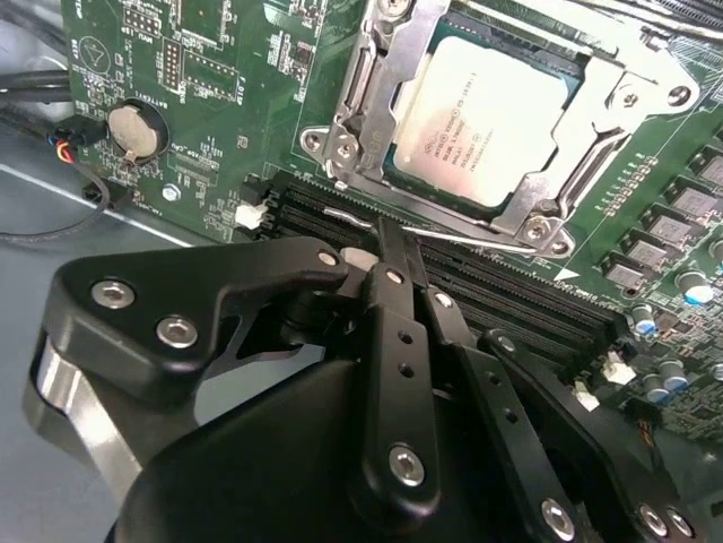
### Mirror this picture across its horizontal midline: is the cpu now right or left of centre?
Right

### If the arm slides the motherboard socket to the left in the image, does that move it away from or toward the cpu?
Away from

